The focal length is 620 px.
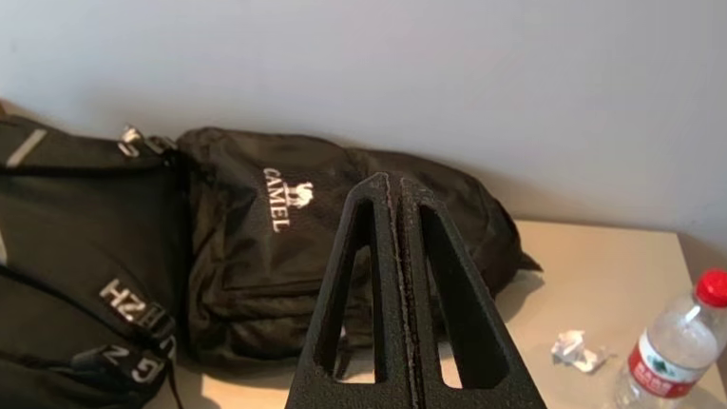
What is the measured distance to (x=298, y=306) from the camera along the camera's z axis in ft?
2.070

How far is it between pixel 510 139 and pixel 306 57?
0.261 m

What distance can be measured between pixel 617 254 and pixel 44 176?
2.198 feet

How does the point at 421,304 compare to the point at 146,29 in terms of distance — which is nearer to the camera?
the point at 421,304

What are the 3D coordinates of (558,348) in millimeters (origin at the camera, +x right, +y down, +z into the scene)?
(213, 159, 680)

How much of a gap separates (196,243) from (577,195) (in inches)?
18.92

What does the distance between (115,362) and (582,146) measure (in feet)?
1.853

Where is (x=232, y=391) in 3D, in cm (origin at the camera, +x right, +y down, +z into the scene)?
(-13.9, 19.8, 64.3)

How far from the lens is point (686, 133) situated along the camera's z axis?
2.364 feet

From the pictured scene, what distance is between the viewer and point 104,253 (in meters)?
0.548

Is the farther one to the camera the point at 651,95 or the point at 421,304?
the point at 651,95

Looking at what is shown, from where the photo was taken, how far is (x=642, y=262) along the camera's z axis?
782 millimetres

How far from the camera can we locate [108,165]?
0.639m

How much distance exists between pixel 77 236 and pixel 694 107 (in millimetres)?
656

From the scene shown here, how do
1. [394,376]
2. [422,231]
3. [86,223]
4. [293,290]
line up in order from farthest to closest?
[293,290]
[86,223]
[422,231]
[394,376]

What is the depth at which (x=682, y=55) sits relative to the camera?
65.3cm

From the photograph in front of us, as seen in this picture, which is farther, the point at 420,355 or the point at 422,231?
the point at 422,231

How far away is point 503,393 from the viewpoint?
8.2cm

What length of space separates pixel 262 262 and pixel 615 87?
429 mm

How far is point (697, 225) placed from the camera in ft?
2.694

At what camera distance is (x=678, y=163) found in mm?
752

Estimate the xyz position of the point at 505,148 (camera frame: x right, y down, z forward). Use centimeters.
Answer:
(17.2, -6.7, 76.1)

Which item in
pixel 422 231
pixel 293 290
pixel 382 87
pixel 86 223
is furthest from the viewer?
pixel 382 87
